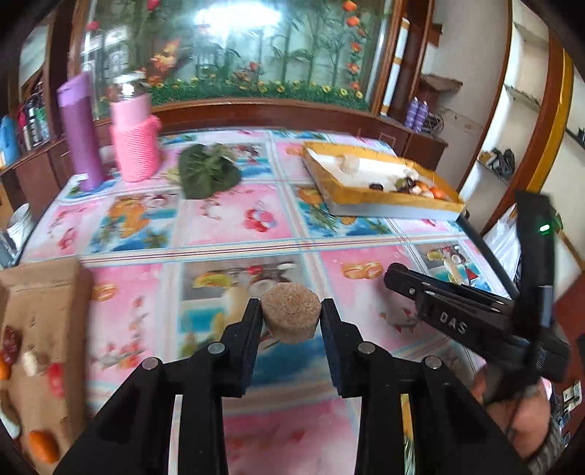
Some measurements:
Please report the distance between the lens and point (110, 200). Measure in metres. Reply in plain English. 0.268 m from the camera.
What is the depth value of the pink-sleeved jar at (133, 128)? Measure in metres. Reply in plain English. Depth: 0.243 m.
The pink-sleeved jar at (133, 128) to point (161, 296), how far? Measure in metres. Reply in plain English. They're about 0.263 m apart.
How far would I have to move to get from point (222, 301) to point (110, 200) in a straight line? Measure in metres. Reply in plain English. About 0.271 m.
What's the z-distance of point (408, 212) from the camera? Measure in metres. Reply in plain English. That's 0.316 m.
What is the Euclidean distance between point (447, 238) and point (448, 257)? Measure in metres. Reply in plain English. About 0.052 m.
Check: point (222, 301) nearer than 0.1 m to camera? No
